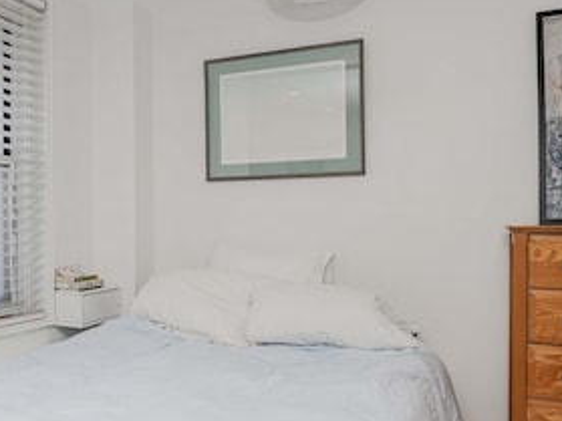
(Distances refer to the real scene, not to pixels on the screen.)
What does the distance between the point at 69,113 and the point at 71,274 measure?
2.82 ft

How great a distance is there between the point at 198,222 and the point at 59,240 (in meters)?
0.75

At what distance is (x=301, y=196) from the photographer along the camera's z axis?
296cm

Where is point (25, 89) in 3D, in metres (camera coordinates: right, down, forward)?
(-1.27, -0.60, 2.69)

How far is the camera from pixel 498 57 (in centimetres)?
273

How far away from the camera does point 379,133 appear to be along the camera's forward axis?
286 cm

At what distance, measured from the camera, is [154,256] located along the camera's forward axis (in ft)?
10.4

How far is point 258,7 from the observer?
120 inches

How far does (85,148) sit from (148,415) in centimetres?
200

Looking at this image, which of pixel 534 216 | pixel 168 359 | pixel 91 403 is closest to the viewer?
pixel 91 403

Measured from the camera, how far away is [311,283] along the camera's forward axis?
8.69 ft

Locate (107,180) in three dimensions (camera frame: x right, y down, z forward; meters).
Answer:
(-0.97, -0.17, 3.07)

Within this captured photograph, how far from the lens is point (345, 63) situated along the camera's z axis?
9.46 ft

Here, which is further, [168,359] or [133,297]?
[133,297]

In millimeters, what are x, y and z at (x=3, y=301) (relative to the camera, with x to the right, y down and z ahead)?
(-1349, 439, 2583)

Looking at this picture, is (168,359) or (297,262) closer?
(168,359)

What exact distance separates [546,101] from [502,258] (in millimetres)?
692

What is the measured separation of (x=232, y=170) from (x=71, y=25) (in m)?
1.17

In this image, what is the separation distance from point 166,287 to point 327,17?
5.11 feet

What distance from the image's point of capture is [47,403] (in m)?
1.45

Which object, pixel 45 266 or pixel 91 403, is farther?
pixel 45 266

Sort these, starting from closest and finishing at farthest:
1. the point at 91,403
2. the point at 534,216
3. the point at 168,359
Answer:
the point at 91,403 → the point at 168,359 → the point at 534,216

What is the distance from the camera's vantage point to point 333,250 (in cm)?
290
